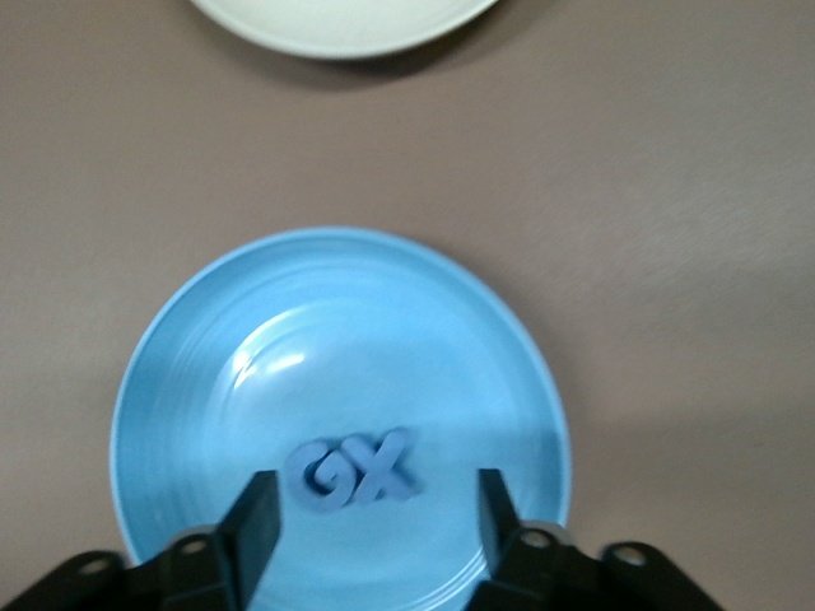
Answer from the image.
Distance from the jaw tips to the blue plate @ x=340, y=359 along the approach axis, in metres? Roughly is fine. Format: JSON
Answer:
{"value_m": 0.07}
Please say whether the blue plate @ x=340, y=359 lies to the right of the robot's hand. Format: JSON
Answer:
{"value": false}
